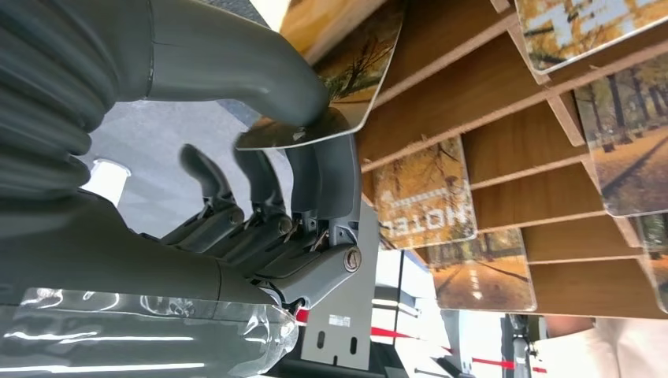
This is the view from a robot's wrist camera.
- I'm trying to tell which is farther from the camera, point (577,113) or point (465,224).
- point (465,224)
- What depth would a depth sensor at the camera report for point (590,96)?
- 11.1 centimeters
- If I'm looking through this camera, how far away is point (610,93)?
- 10.8 centimeters
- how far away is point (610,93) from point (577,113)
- 1.0 centimeters
